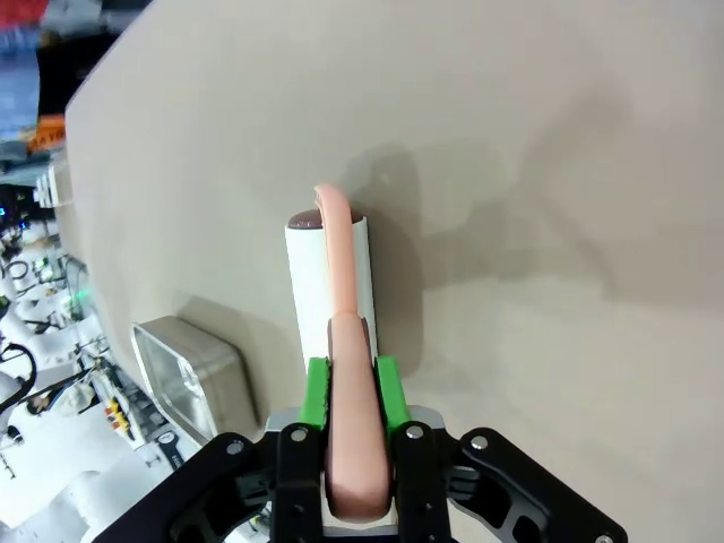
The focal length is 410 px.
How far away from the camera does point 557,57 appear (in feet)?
0.459

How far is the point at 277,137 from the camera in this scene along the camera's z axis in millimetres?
260

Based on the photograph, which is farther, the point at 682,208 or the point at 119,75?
the point at 119,75

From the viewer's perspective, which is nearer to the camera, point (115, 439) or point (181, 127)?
point (181, 127)

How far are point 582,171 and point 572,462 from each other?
5.98 inches

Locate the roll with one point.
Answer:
[311,283]

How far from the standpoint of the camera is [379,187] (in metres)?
0.220

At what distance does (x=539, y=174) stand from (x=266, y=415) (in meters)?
0.335

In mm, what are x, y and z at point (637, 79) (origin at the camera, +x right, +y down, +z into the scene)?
(108, -78, 122)

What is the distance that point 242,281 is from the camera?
0.340 m

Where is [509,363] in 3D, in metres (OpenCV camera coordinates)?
(0.076, 0.044, 0.200)

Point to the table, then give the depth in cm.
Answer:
(543, 169), 16.1 cm

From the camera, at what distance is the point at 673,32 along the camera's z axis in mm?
104

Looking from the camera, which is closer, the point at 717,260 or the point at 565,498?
the point at 565,498

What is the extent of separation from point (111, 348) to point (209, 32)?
823mm

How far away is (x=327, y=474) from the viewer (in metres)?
0.107

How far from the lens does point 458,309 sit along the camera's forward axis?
21.1cm

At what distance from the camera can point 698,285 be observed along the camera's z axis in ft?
0.423

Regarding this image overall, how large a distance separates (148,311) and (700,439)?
623mm
